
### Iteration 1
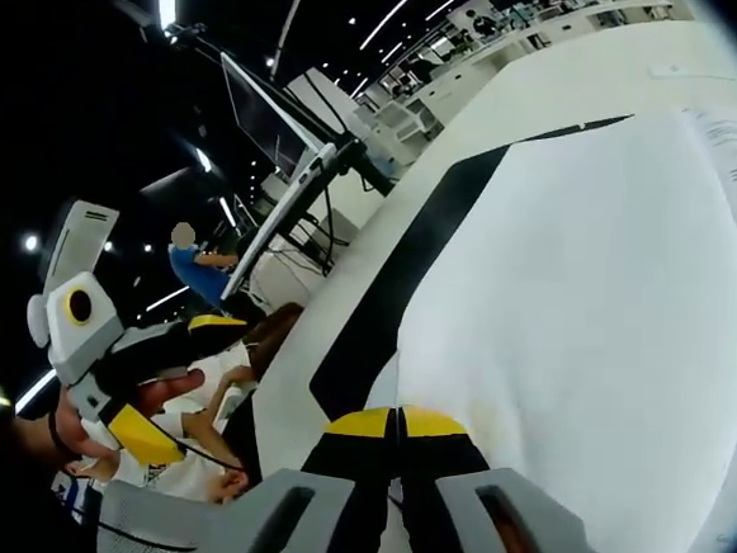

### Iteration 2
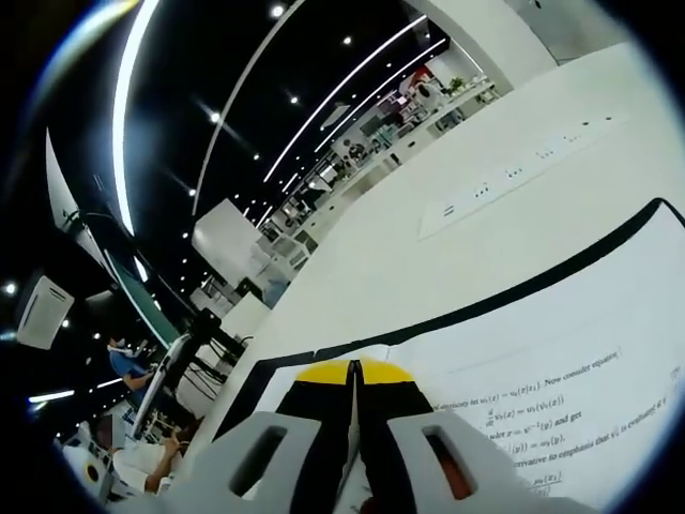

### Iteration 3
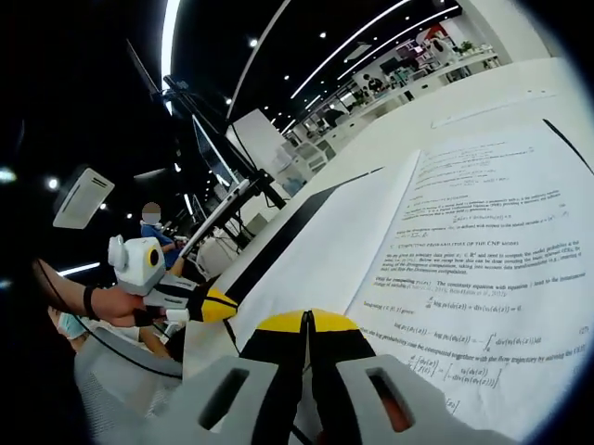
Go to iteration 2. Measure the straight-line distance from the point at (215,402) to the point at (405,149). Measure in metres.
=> roughly 2.168 metres
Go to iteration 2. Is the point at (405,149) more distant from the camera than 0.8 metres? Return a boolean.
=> true
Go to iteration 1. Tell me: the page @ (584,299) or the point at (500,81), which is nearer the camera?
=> It looks like the page @ (584,299) is nearer.
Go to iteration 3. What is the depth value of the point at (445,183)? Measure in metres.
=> 0.138 metres from the camera.
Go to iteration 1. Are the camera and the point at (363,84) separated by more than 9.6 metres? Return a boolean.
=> false
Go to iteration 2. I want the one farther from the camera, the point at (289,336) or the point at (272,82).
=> The point at (272,82), by depth.
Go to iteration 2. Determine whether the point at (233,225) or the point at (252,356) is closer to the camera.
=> The point at (252,356), by the look of it.
